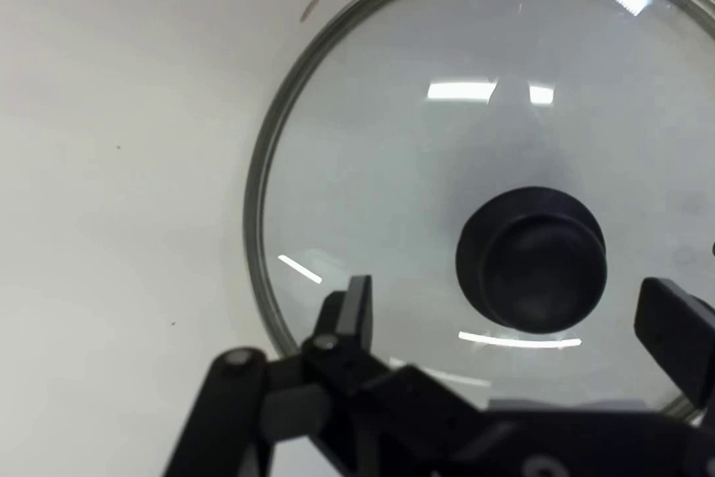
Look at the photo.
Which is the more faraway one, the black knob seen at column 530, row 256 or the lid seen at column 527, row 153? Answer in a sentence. Of the black knob seen at column 530, row 256 and the lid seen at column 527, row 153, the one sitting further away is the lid.
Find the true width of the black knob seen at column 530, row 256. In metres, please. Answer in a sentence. The width across the black knob seen at column 530, row 256 works out to 0.057 m.
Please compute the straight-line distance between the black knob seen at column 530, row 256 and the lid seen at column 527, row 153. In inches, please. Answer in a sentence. The 3D distance between the black knob seen at column 530, row 256 and the lid seen at column 527, row 153 comes to 2.6 in.
